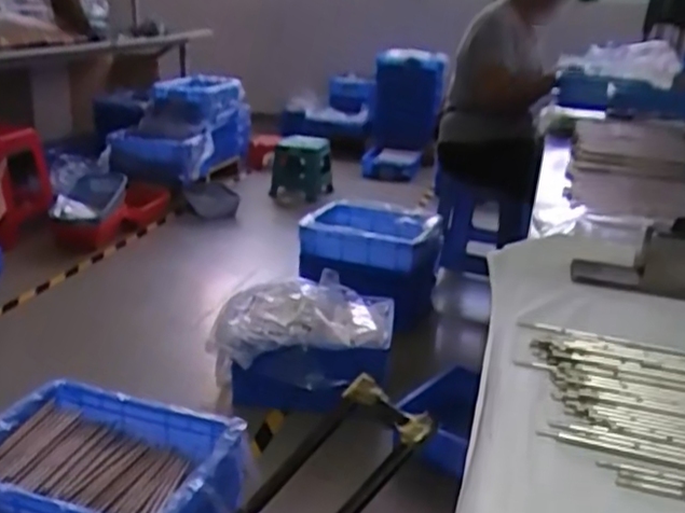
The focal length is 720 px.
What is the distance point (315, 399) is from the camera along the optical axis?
5.831 ft

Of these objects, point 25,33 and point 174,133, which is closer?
point 25,33

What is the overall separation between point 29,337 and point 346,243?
926 mm

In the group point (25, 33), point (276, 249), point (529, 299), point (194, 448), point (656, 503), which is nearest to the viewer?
point (656, 503)

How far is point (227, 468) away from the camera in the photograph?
118.3 cm

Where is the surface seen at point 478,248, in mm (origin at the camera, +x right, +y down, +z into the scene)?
(461, -27, 2458)

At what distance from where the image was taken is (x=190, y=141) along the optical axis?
9.062 feet

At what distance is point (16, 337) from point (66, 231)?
1.612 feet

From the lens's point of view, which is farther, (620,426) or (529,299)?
(529,299)

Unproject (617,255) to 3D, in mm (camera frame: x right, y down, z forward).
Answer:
(319, -1, 840)

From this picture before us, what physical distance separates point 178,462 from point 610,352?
33.76 inches

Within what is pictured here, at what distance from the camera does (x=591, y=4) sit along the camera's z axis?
1863mm

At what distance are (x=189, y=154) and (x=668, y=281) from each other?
2.296 meters

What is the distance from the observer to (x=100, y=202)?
2414 mm

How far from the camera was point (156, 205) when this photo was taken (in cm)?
282.7

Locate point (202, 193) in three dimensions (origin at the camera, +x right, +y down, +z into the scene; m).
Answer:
(-0.551, -0.248, 2.846)

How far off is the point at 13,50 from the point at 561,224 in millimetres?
1944

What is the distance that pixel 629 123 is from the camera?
1.410 metres

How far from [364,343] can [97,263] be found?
113.8cm

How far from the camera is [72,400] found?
1300mm

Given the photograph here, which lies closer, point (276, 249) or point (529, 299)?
point (529, 299)

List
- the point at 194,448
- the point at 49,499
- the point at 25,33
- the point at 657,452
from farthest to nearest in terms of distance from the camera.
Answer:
the point at 25,33 → the point at 194,448 → the point at 49,499 → the point at 657,452

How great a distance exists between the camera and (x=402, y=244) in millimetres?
2048
